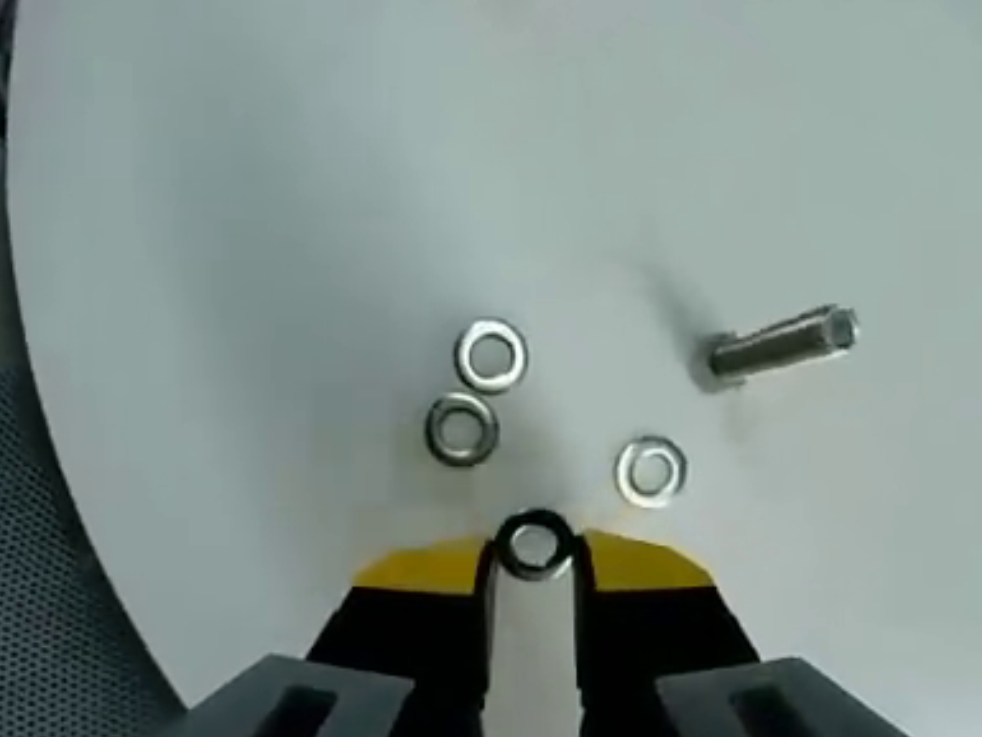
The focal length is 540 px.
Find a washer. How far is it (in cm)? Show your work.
Position in the image: (488, 327)
Edges: (491, 320), (491, 394)
Span in pixels = 394 − 320 = 74 px
True span ≈ 1.9 cm
Distance = focal length × true span / span in pixels = 540 × 1.9 / 74 = 13.9 cm
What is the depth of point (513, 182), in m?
0.148
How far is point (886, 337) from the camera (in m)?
0.141
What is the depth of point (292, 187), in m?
0.147
